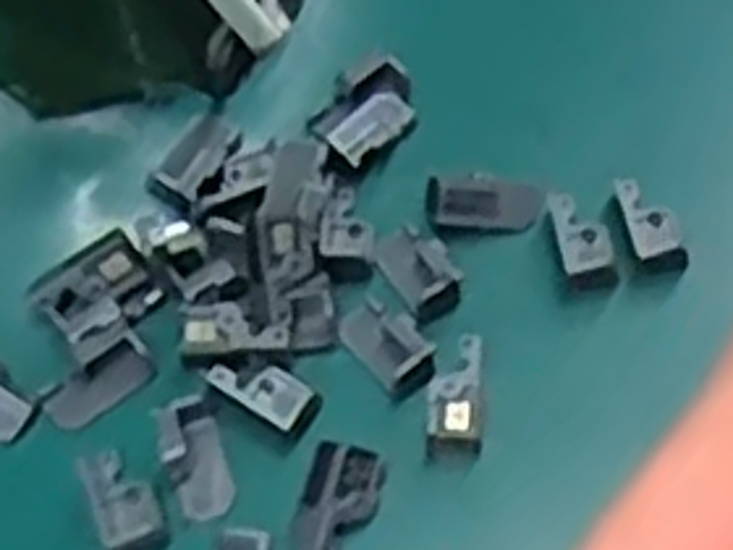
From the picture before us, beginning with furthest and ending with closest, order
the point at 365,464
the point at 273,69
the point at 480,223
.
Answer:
the point at 273,69, the point at 480,223, the point at 365,464

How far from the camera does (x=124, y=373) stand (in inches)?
11.80

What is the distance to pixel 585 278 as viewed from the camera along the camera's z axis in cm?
30.1

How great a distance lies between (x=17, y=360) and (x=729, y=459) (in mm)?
181

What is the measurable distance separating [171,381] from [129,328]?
0.042ft

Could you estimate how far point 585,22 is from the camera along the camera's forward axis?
340mm

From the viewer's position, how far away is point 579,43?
0.34 metres

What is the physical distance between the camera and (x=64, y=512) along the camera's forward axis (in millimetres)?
287

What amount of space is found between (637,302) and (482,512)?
0.173 feet

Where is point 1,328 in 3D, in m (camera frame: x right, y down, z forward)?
(-0.071, 0.011, 0.307)

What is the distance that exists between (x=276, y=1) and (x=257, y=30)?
0.02 meters

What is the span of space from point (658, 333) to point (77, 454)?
0.373 feet

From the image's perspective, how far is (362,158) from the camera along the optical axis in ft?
1.04

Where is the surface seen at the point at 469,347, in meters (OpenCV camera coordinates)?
(0.020, 0.014, 0.287)

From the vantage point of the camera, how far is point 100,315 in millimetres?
300

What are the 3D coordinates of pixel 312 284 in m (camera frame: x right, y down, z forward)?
(-0.010, 0.002, 0.298)

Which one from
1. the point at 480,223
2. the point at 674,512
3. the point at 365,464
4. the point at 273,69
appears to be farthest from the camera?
the point at 273,69

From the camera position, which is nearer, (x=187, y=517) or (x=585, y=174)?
(x=187, y=517)

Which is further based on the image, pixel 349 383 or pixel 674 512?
pixel 349 383

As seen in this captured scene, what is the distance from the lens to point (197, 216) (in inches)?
12.33

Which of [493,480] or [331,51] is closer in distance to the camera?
[493,480]

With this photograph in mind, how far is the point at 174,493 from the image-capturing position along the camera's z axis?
0.935 feet

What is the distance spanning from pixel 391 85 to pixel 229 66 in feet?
0.12
